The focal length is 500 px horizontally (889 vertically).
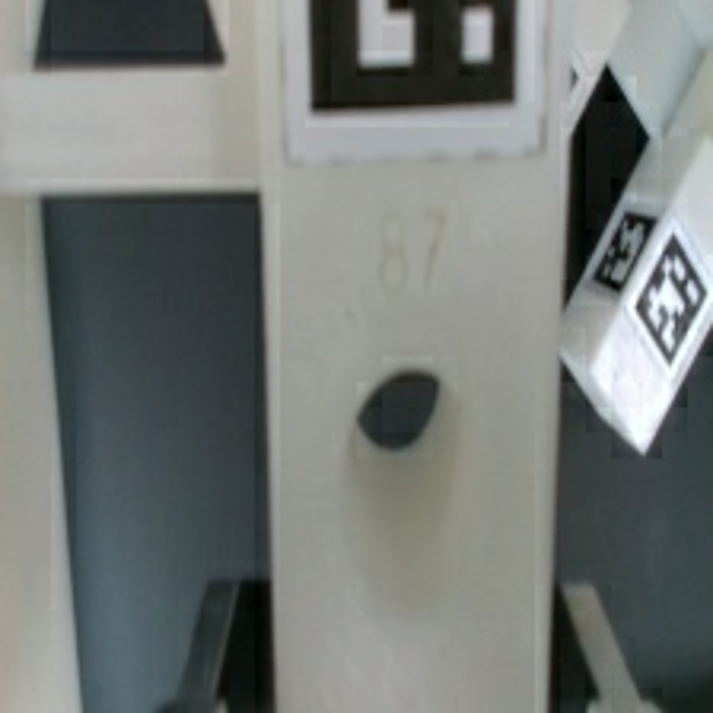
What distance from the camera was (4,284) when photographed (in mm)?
208

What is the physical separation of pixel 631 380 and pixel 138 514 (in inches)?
7.54

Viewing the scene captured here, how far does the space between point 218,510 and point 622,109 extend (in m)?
0.187

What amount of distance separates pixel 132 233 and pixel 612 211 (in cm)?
19.1

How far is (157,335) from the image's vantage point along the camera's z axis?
198 millimetres

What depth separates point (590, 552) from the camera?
221 millimetres

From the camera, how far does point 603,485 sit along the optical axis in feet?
0.716

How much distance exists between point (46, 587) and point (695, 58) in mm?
301

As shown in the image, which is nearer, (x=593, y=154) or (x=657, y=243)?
(x=657, y=243)

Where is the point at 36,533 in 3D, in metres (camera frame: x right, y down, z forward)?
(-0.142, 0.045, 0.221)

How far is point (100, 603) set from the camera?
20.8 cm

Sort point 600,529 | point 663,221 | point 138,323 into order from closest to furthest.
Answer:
point 663,221 < point 138,323 < point 600,529

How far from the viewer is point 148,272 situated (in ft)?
0.641

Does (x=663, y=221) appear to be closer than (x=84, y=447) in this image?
Yes

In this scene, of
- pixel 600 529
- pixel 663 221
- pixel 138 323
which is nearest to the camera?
pixel 663 221

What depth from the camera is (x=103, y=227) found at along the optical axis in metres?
0.192

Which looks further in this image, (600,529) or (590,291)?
(600,529)

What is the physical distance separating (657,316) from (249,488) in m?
0.158

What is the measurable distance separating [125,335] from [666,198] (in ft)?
0.666

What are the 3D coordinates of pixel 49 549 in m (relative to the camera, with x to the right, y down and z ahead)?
(-0.136, 0.049, 0.220)

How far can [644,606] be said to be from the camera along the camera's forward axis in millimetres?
225

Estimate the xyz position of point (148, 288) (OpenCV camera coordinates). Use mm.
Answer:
(-83, -14, 196)

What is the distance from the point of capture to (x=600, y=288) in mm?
193
